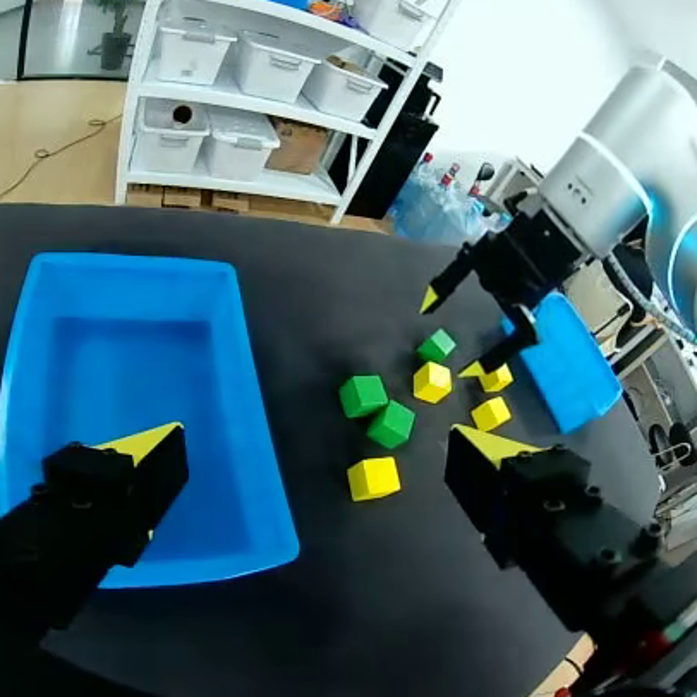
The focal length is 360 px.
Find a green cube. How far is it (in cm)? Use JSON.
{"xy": [361, 393], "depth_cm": 31.2}
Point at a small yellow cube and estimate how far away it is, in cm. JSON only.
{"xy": [491, 414], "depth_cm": 35.9}
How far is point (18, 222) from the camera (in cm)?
29.6
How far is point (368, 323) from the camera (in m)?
0.417
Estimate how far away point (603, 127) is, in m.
0.209
